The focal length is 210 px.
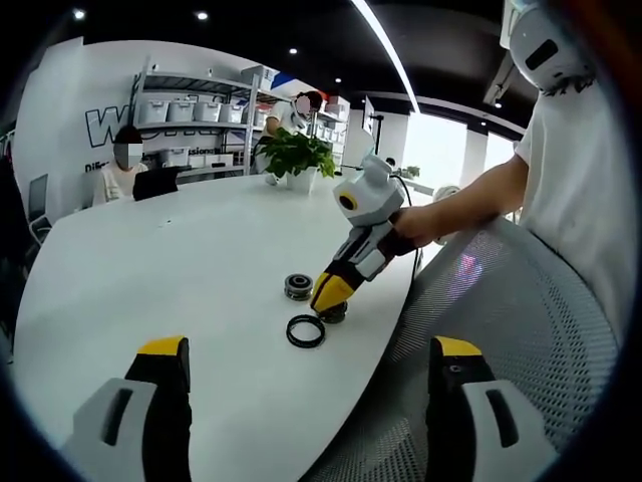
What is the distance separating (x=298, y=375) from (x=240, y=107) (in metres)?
2.740

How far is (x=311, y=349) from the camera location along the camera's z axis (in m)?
0.216

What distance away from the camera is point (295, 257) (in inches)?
15.98

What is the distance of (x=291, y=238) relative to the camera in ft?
1.589

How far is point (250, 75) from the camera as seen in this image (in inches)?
84.31

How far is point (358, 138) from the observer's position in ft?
17.454

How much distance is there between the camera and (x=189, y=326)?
0.210 m

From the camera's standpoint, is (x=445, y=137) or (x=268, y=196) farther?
(x=445, y=137)

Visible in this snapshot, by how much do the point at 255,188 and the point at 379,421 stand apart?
101.0cm

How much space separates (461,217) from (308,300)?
0.259m

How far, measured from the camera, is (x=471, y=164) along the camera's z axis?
4.179 meters

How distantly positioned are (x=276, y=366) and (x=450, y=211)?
0.986ft

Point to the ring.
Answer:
[305,330]

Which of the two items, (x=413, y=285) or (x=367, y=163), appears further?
(x=413, y=285)

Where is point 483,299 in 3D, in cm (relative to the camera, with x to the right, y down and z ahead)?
(19.7, 6.6, 18.8)

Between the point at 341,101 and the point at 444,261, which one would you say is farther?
the point at 341,101

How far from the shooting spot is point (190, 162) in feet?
6.677

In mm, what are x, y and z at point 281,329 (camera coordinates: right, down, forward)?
(-42, 103, 238)
